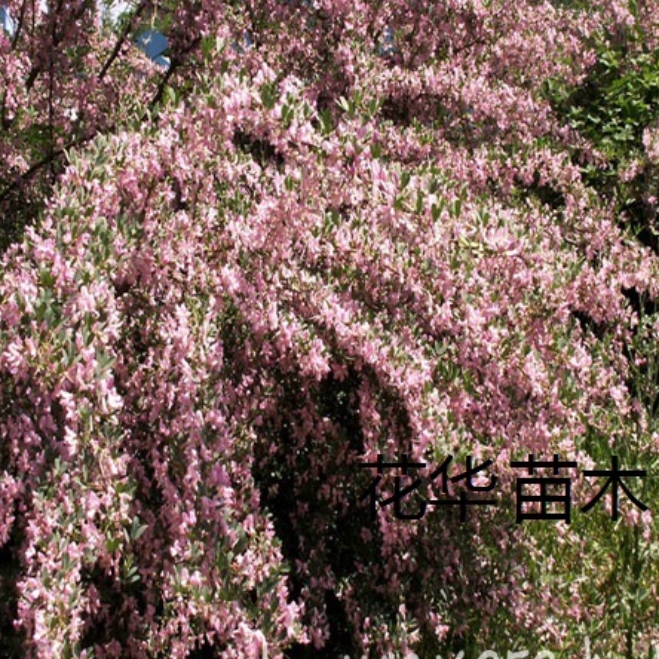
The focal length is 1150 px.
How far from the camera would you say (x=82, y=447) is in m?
2.49

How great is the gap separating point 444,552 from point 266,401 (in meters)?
0.61

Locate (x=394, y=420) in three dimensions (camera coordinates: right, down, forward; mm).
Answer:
(169, 238, 3034)

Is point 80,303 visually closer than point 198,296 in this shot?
Yes

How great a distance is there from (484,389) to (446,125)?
2058 millimetres

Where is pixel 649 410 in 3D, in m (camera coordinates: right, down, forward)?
(1.27, 0.32, 4.60)

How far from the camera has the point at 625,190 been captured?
5.41 m

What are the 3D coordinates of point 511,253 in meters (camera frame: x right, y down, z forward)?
(0.52, -0.22, 3.25)

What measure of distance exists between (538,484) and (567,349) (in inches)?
15.4

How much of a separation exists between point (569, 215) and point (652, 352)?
0.65 metres

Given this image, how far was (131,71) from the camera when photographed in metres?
4.75

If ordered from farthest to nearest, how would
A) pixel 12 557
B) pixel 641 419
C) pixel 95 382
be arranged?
pixel 641 419 > pixel 12 557 > pixel 95 382

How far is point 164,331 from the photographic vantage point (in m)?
2.79

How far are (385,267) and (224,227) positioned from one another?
45cm

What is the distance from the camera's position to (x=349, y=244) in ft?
10.1

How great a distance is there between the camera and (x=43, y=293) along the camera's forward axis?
2537 mm

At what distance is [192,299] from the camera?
2850mm

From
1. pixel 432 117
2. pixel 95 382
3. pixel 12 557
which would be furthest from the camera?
pixel 432 117

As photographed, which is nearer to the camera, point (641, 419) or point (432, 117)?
point (641, 419)

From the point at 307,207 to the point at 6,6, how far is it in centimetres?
177

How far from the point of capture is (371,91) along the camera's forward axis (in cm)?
403

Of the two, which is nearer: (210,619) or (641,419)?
(210,619)

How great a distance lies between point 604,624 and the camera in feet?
11.2
